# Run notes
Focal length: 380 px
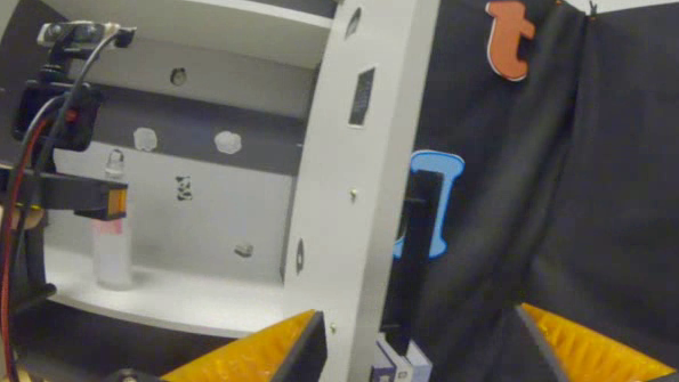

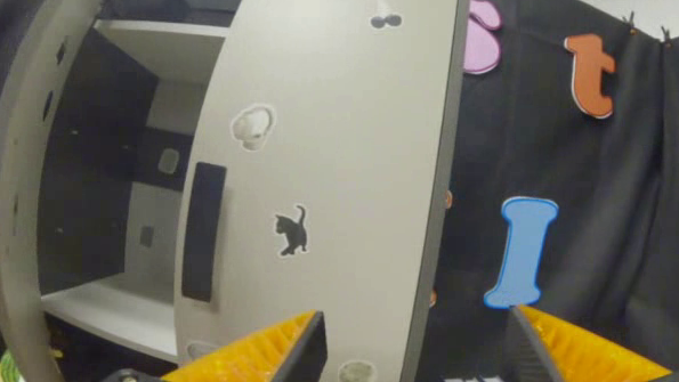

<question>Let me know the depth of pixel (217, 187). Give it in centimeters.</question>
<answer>about 36.4 cm</answer>
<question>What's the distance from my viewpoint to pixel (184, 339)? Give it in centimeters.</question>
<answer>about 37.7 cm</answer>
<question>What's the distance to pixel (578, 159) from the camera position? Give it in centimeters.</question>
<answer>about 81.5 cm</answer>
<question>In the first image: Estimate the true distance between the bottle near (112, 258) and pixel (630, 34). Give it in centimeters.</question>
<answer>about 143.3 cm</answer>
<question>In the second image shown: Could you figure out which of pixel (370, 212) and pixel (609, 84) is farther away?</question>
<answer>pixel (609, 84)</answer>
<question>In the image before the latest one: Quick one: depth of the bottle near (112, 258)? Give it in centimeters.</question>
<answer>about 50.0 cm</answer>
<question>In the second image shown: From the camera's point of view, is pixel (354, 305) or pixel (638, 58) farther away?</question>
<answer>pixel (638, 58)</answer>
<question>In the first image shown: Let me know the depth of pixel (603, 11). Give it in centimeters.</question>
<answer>about 89.4 cm</answer>
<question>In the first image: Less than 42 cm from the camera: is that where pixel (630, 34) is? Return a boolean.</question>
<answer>false</answer>
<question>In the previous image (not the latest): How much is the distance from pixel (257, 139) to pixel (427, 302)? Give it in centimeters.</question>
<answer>about 70.6 cm</answer>
